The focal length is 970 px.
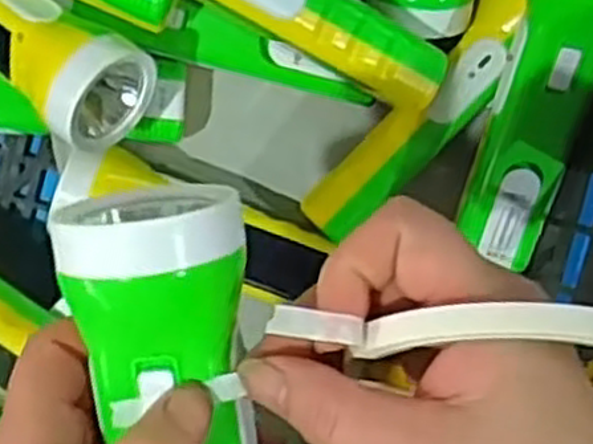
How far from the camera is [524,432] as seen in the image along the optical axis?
250 mm

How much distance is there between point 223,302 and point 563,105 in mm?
233

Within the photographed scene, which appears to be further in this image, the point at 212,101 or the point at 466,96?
the point at 212,101

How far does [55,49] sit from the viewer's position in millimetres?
426

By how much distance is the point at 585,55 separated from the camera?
1.408 feet

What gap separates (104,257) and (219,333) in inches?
1.53

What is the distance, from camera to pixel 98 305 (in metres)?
0.272

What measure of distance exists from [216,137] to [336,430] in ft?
0.940

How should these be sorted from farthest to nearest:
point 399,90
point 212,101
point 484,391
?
1. point 212,101
2. point 399,90
3. point 484,391

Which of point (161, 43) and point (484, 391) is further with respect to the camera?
point (161, 43)

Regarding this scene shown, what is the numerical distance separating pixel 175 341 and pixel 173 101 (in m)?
0.235

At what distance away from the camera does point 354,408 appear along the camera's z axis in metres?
0.255

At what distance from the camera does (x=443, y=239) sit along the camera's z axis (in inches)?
10.14

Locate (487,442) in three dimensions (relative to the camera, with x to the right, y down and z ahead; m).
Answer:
(0.050, 0.057, 0.247)

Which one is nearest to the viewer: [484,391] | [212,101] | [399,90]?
[484,391]

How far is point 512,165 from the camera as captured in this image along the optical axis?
46.2 centimetres

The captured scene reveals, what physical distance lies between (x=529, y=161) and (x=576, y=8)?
3.00 inches

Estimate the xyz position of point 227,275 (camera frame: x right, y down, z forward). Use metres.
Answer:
(-0.020, 0.015, 0.278)

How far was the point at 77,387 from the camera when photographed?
29.0 centimetres

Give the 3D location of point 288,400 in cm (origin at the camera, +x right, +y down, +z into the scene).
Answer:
(-0.2, 4.9, 26.4)

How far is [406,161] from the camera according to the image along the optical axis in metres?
0.477

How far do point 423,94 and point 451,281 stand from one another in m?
0.207

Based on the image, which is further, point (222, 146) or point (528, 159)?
point (222, 146)
